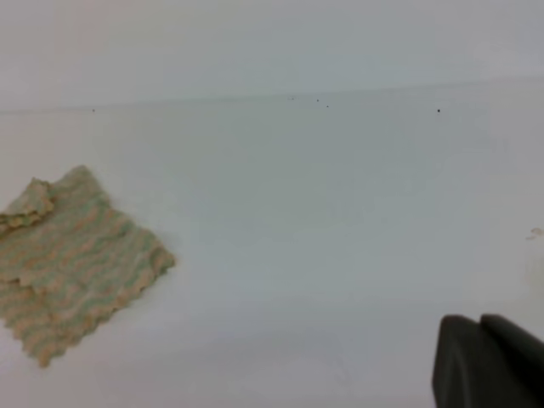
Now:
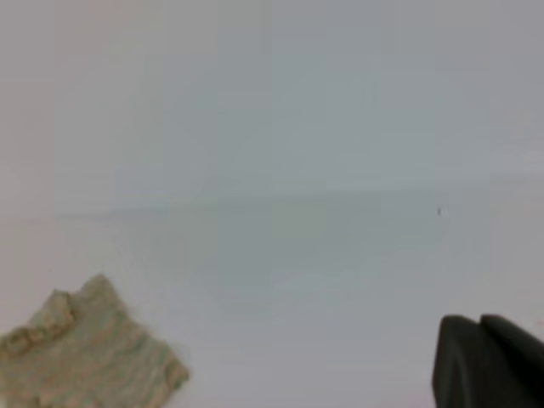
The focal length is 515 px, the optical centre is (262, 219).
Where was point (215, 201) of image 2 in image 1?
[202, 95]
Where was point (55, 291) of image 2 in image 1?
[34, 179]
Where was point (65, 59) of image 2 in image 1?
out of view
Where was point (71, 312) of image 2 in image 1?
[51, 200]
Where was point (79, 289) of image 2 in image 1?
[60, 179]
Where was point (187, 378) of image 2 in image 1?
[173, 264]
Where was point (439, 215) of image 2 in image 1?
[437, 112]
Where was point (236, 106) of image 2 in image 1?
out of view
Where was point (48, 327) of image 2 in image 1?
[27, 213]
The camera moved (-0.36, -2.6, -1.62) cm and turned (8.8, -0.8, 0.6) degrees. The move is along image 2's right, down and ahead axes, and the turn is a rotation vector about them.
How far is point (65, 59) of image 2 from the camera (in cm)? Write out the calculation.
Match in image 1: out of view, so can't triangulate
Depth by eye ~ 50.6 cm
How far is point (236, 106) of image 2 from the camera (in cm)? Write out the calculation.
Match in image 1: out of view, so can't triangulate
Depth by eye ~ 56.6 cm
